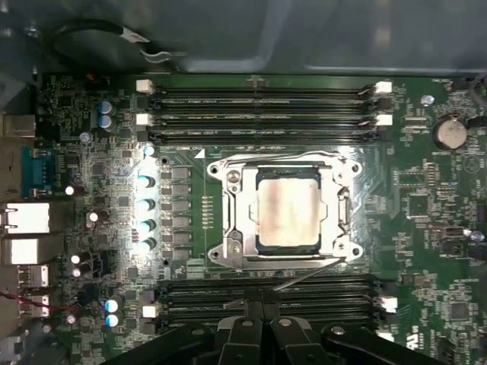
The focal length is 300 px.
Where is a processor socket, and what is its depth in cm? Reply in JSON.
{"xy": [286, 201], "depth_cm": 19.4}
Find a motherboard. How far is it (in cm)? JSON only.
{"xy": [178, 192], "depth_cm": 19.2}
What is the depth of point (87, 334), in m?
0.20
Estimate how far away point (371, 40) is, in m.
0.16
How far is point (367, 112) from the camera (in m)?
0.20
